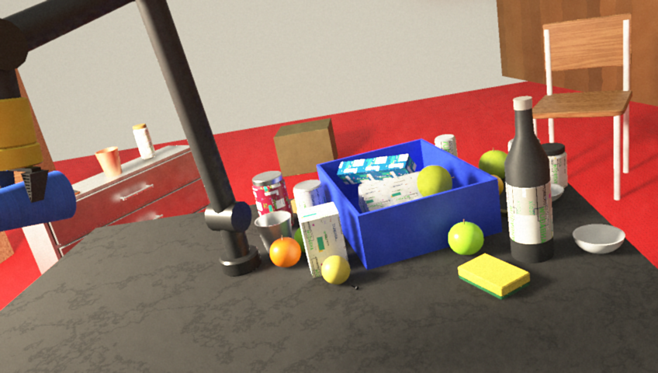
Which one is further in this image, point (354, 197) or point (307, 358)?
point (354, 197)

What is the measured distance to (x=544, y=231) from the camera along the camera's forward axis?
94.2 centimetres

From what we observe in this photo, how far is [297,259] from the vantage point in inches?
44.09

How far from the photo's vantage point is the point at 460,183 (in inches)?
48.60

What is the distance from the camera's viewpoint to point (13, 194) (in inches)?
28.70

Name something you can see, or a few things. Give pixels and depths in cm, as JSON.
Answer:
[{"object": "bottle", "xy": [528, 190], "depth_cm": 91.6}, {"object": "cup", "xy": [275, 230], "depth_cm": 116.9}, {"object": "sponge", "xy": [494, 276], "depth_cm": 90.4}, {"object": "box", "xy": [375, 169], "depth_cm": 125.9}]

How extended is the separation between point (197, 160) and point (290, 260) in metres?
0.283

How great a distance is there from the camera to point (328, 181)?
125.9 centimetres

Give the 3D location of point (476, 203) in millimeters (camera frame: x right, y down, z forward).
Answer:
(300, 36, 1067)

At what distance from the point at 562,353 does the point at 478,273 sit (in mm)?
217

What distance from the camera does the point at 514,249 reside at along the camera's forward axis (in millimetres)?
984

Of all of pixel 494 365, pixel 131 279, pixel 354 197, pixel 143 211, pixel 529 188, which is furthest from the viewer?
pixel 143 211

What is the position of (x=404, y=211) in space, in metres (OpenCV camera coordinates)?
(0.150, 0.050, 1.036)

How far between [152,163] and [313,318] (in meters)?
1.483

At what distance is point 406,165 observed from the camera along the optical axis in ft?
3.998

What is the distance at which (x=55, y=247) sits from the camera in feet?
6.132

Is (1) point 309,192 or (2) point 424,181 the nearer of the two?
(2) point 424,181

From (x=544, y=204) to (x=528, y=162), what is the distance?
8.6cm
